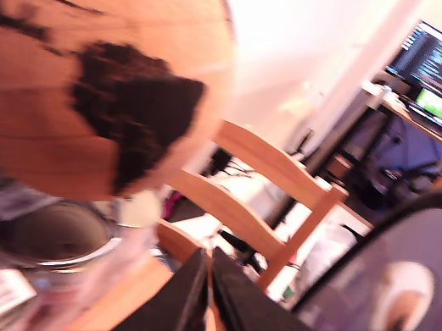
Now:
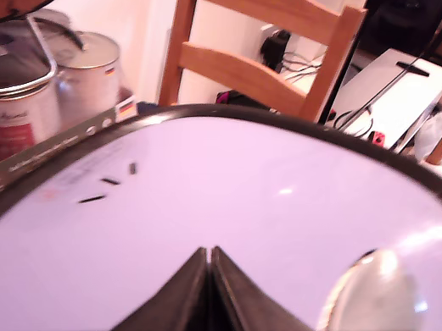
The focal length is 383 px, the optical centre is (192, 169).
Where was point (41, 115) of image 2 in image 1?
[95, 278]
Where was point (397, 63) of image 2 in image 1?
hidden
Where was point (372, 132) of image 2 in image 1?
hidden
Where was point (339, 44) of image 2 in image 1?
[323, 210]
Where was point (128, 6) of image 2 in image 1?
hidden
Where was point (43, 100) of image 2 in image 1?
[101, 264]
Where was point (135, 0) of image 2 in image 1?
hidden
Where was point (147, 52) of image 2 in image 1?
hidden
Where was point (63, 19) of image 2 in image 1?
hidden
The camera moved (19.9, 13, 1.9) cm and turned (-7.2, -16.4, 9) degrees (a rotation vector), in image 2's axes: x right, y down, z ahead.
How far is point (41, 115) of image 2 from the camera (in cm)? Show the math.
Same point in image 1: (95, 278)
Lens distortion: small
Corrected for the turn = (95, 278) rotated by (7.2, 16.4, -9) degrees = (221, 230)
Parallax in x = 221 - 41 = 180 px
Pixels from centre = 221 - 192 = 29 px
Depth = (focal length * move right - pixels from centre * move ahead) / parallax = (383 * 19.9 - 29 * 1.9) / 180 = (7621.7 - 55.1) / 180 = 7566.6 / 180 = 42.0 cm
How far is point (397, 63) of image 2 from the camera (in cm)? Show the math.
Same point in image 1: hidden, so can't triangulate
Depth ~ 148.9 cm
